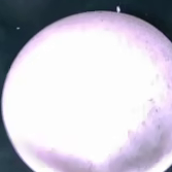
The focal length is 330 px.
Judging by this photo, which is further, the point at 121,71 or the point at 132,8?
the point at 132,8

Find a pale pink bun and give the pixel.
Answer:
(99,101)

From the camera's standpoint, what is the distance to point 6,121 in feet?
0.353

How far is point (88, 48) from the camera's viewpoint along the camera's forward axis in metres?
0.102

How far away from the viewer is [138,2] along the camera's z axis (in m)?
0.134

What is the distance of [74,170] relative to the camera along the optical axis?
0.102m

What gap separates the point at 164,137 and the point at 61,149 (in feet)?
0.108

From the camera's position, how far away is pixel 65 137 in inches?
3.92

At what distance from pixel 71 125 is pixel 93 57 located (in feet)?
0.070

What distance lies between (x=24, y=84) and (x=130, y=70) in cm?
3.3

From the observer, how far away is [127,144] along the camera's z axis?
0.101m

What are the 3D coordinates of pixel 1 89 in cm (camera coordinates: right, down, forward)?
(-3.5, 0.1, 13.9)

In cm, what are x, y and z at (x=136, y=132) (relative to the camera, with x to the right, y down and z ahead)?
(1.5, 1.4, 10.1)

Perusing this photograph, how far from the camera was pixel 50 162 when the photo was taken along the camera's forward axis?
0.103m

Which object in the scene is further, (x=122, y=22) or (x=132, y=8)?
(x=132, y=8)

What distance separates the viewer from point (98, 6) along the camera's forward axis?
0.433ft
